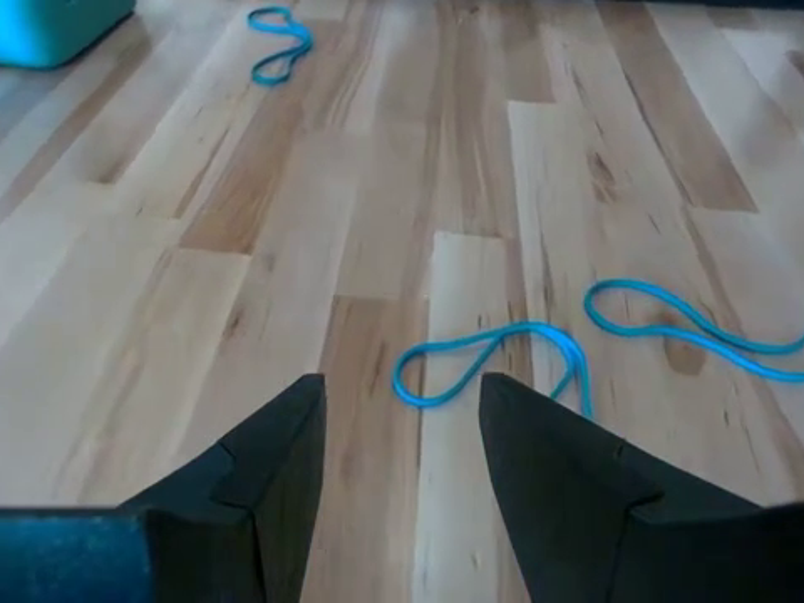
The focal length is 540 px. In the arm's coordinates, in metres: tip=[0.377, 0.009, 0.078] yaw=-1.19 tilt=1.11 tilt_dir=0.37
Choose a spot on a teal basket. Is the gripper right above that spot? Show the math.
Teal basket: at (30, 34)
Where the gripper would land: (390, 557)
Gap right in the image ≈ -0.232 m
Gap up in the image ≈ 0.322 m
Image right, in the arm's axes = (cos(yaw), sin(yaw)) = (cos(-1.19), sin(-1.19)) = (0.372, -0.928)
Image up, in the arm's axes = (-sin(yaw), cos(yaw)) = (0.928, 0.372)
Move = gap right · image right + gap up · image up = -0.232 · (0.372, -0.928) + 0.322 · (0.928, 0.372) = (0.213, 0.335) m
Goal = tip + move = (0.377, 0.009) + (0.213, 0.335) = (0.590, 0.344) m
Length of the move = √(0.213² + 0.335²) = 0.397 m
Lined up (within 0.02 m)? 0.397 ≥ 0.02, so no
